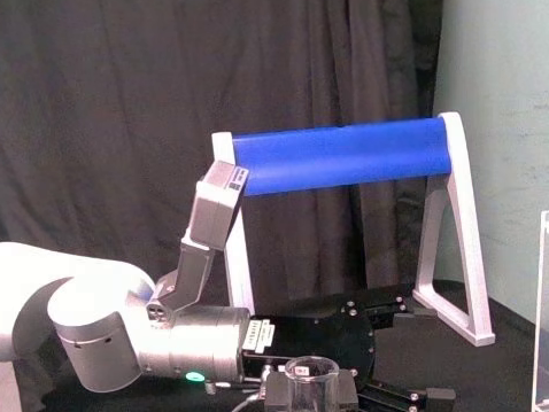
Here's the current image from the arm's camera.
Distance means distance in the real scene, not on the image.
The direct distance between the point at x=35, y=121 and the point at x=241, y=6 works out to 62.3 cm.
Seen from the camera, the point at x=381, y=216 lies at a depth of 86.6 cm.
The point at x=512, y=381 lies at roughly 45.1 cm from the camera.
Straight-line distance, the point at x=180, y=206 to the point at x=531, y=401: 94.8 cm.
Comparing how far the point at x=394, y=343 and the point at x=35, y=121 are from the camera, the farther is the point at x=35, y=121.
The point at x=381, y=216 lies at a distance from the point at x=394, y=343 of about 34.8 cm.
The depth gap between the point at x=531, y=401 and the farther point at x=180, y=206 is 78.7 cm.
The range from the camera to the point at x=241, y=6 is 112.3 cm.
